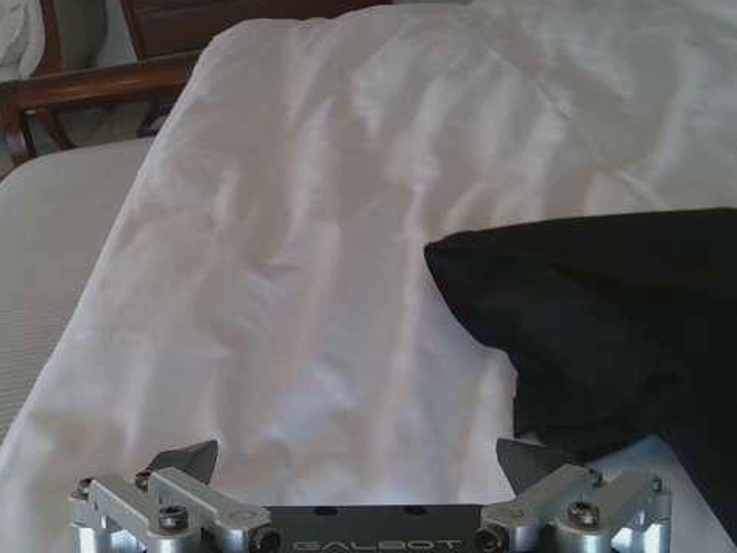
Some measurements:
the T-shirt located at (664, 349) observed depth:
30.8 centimetres
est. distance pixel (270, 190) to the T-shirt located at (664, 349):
40.5 centimetres
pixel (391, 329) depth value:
42.6 centimetres
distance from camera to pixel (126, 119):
300.1 centimetres
